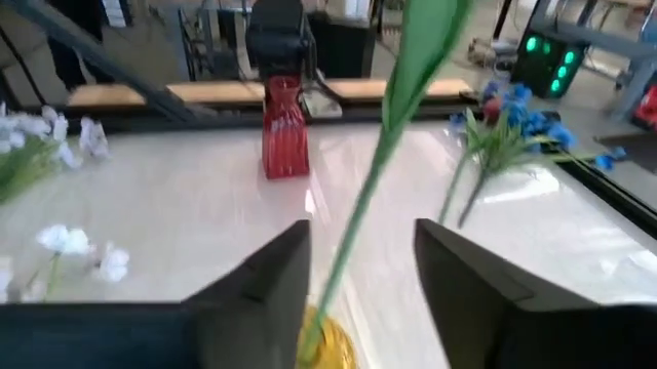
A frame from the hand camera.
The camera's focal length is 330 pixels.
The estimate for the length of the vase at column 285, row 164 is 115 millimeters.
As for the green flower stem at column 53, row 270 and the vase at column 285, row 164, the farther away is the vase.
For the vase at column 285, row 164, the width is 48 millimeters.
